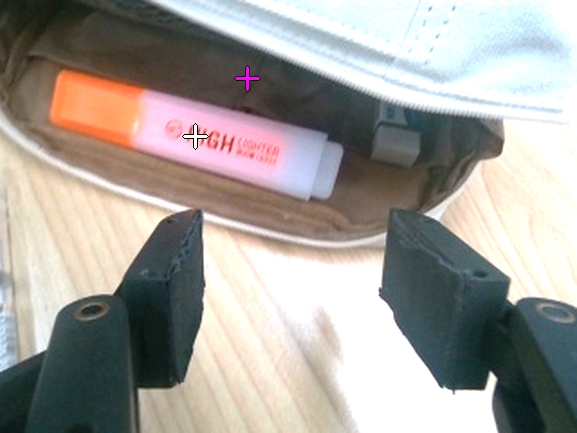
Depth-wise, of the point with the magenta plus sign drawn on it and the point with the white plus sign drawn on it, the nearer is the point with the white plus sign drawn on it.
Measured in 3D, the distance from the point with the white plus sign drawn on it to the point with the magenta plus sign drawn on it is 5 centimeters.
